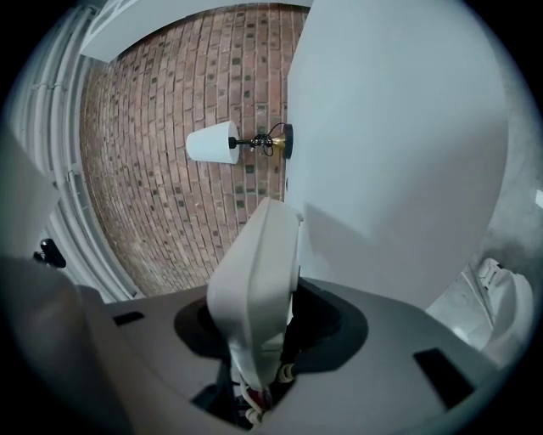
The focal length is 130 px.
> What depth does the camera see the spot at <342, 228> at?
~15 centimeters
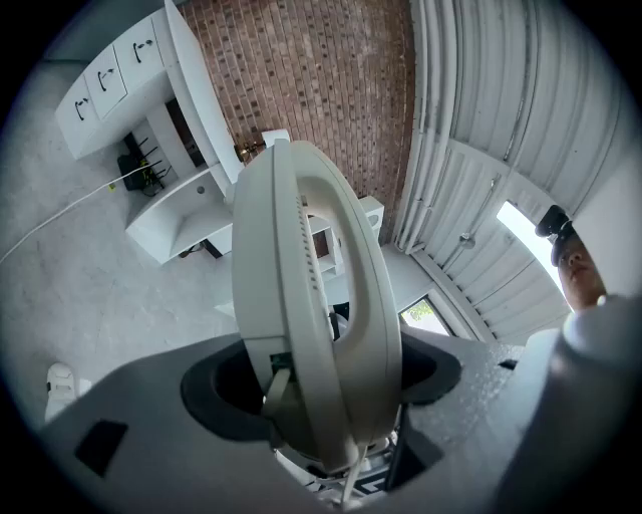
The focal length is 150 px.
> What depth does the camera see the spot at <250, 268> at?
~8 centimeters
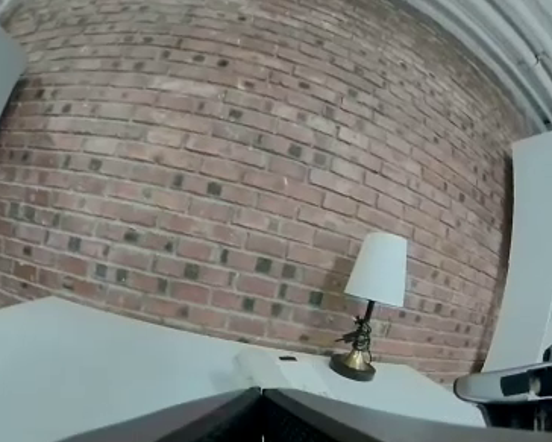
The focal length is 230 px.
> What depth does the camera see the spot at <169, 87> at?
~63 centimeters
